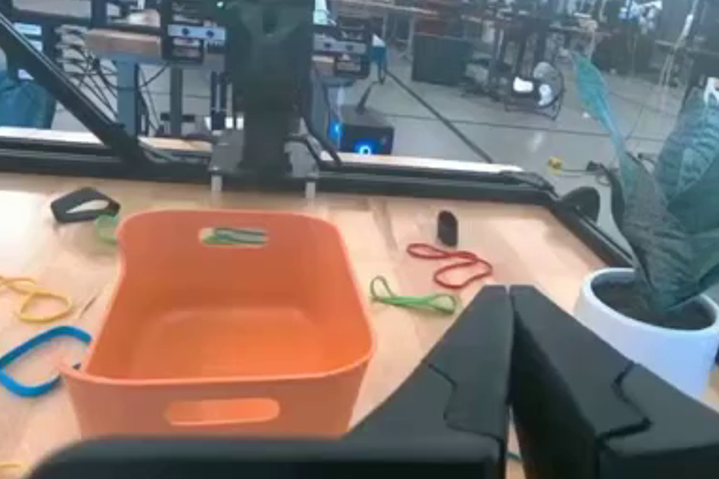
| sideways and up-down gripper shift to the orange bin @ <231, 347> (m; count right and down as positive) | -0.154, 0.168 |
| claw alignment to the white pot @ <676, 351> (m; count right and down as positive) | 0.136, 0.153 |
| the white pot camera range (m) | 0.385 |
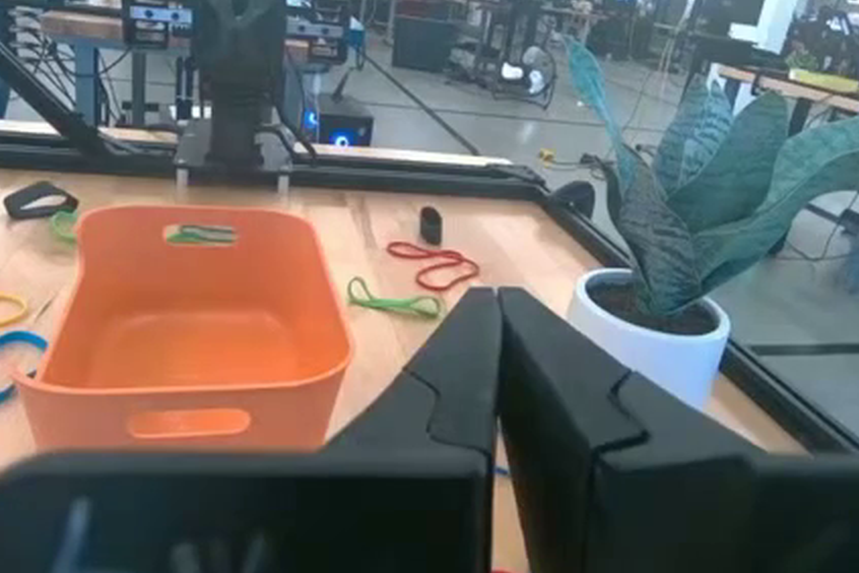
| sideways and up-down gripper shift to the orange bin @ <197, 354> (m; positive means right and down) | -0.154, 0.168 |
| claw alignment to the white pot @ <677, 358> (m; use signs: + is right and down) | 0.136, 0.153 |
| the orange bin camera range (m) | 0.417 |
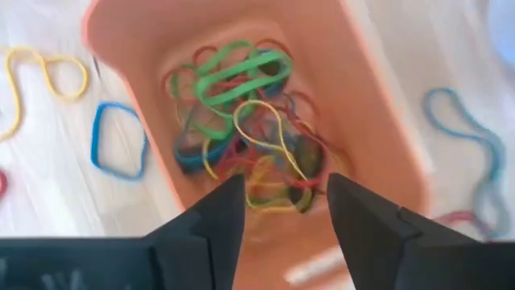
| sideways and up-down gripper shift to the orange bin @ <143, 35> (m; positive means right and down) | -0.089, -0.063 |
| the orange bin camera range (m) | 0.180 |
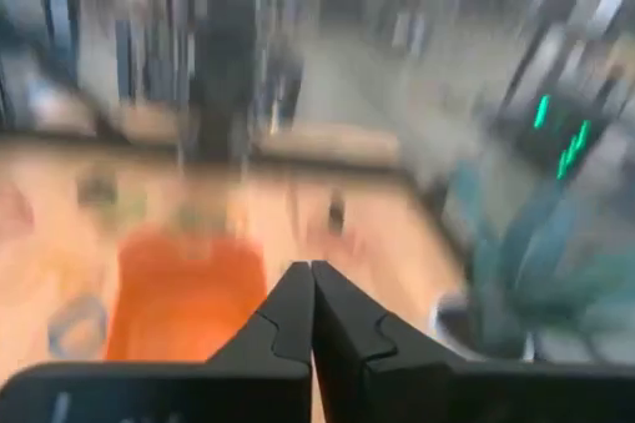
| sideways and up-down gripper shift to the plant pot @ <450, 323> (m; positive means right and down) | 0.173, 0.179 |
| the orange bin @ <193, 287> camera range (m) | 0.458 |
